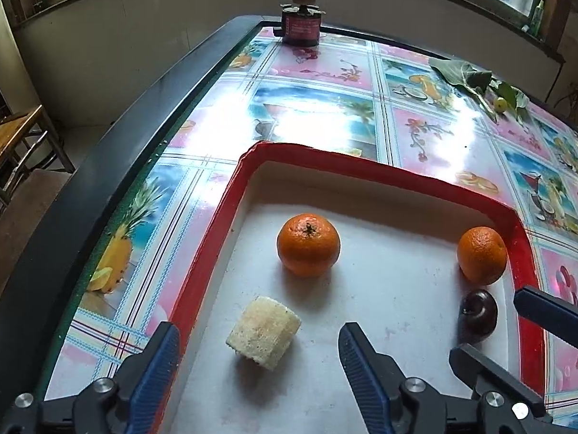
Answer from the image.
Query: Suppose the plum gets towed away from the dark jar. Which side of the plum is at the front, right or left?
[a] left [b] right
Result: [b]
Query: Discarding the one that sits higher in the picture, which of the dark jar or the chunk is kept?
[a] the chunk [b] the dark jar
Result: [a]
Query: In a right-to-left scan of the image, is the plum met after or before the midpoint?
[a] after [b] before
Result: [b]
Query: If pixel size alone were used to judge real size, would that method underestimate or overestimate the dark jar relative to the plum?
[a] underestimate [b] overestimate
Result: [a]
